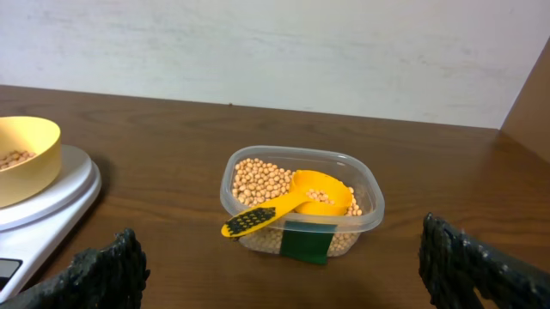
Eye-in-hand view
Do you think the spot at pixel (103, 263) or the spot at pixel (153, 178) is closer to the camera?

spot at pixel (103, 263)

Depth reading at the spot at pixel (247, 142) in centimetres? Number only.

48.1

From where this photo was taken, how far away is the spot at pixel (350, 36) in centimetres? Number only.

54.0

Of the two, the spot at pixel (495, 43) and the spot at pixel (192, 237), which is closest to the camera?

spot at pixel (192, 237)

